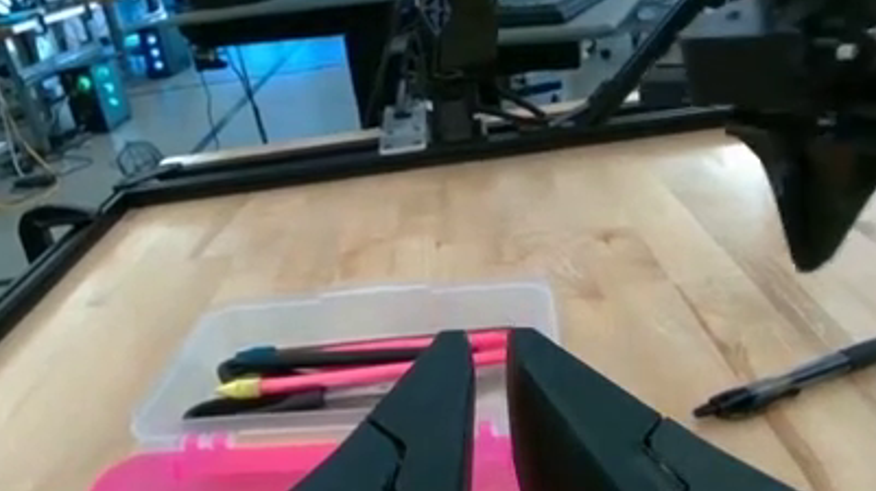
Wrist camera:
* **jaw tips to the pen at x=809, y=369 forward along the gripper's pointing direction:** 21.6cm
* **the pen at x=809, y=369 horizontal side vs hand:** Right
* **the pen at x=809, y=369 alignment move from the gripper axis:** Right: 18.9cm, down: 13.4cm
